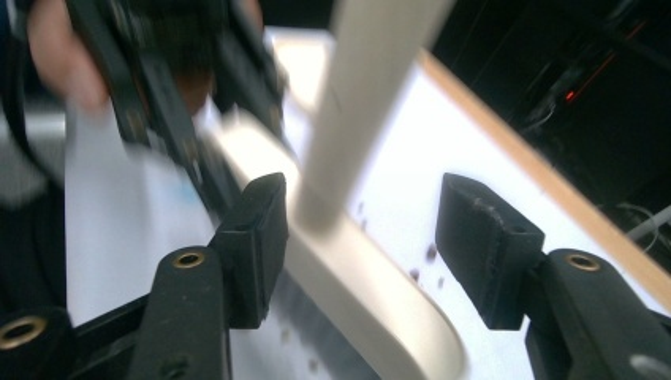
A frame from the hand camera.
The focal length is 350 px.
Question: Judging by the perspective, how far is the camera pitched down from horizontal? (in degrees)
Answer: 45°

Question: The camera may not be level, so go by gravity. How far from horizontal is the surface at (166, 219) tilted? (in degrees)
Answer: 0°

